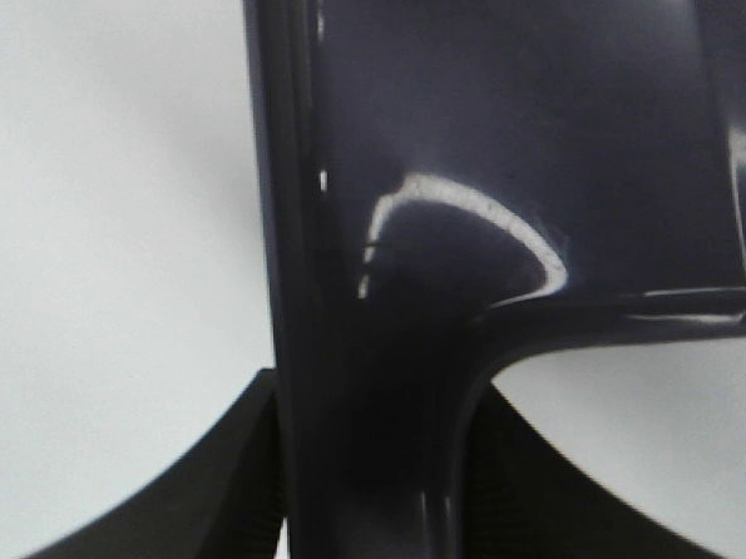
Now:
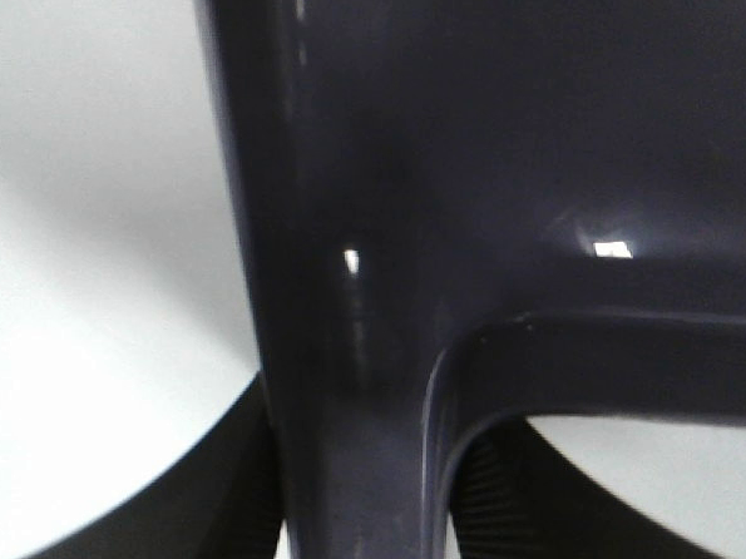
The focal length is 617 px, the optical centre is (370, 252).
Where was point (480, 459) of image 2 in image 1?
on the gripper
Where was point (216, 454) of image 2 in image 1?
on the gripper
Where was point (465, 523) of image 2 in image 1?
on the gripper
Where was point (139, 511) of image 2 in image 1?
on the gripper
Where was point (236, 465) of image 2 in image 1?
on the gripper
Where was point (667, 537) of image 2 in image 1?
on the gripper
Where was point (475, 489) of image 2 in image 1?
on the gripper
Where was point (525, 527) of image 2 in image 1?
on the gripper
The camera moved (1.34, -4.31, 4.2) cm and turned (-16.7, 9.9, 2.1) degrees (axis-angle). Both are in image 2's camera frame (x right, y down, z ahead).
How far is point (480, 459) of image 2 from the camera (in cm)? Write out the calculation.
Same point in image 1: it moves with the camera, so can't triangulate
Estimated depth ≈ 9.5 cm
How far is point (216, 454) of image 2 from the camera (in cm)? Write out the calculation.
Same point in image 1: it moves with the camera, so can't triangulate
Estimated depth ≈ 8.5 cm
